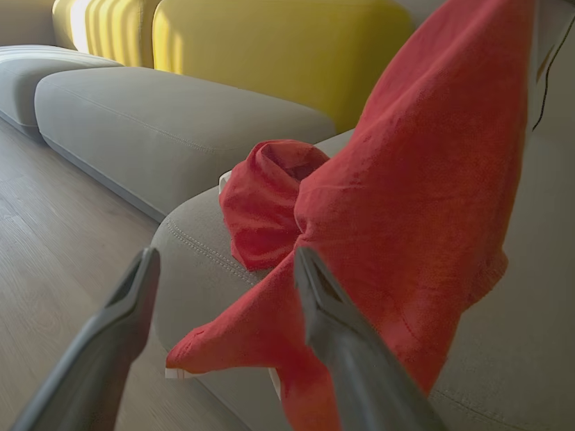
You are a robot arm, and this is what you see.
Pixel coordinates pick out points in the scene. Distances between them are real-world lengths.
Q1. Calculate the distance from the point at (563, 206) to the point at (19, 231).
A1. Somewhere around 136.2 centimetres.

Q2. Please estimate how far the point at (12, 29) lies from the point at (74, 65).
A2. I'd say 109.2 centimetres.

Q3. Which of the point at (293, 85) and the point at (12, 29) is at the front, depth-wise?
A3. Pretty sure it's the point at (293, 85).

Q4. 200 centimetres: is the point at (313, 38) farther than that from the camera? Return a boolean.
A4. False

Q5. I'd like to know the distance between the point at (293, 85) and the point at (313, 38).
A5. roughly 15.8 centimetres

Q6. Camera distance of the point at (19, 231)?
A6. It's 92.4 centimetres away.

Q7. What's the camera depth reading for the point at (196, 167)?
A7. It's roughly 81.9 centimetres from the lens.

